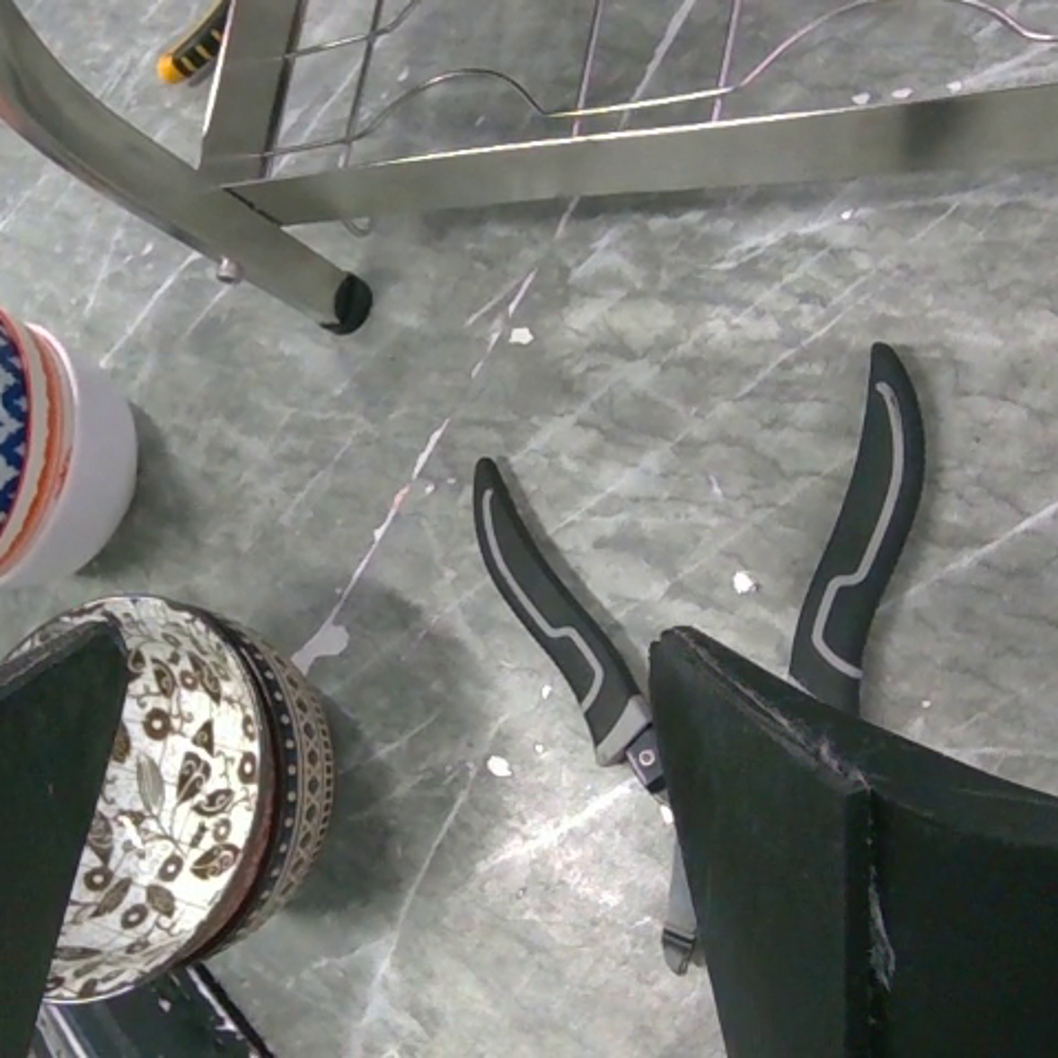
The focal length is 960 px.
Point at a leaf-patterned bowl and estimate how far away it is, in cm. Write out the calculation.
Pixel: (188, 794)
Endpoints: (135, 595), (169, 968)
Size in pixels = √((169 - 135)² + (968 - 595)²) = 375 px
True size ≈ 11.0 cm
Depth = focal length × true size / size in pixels = 960 × 11.0 / 375 = 28.2 cm
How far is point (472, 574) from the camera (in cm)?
32.0
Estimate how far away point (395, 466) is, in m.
0.344
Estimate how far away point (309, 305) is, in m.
0.349
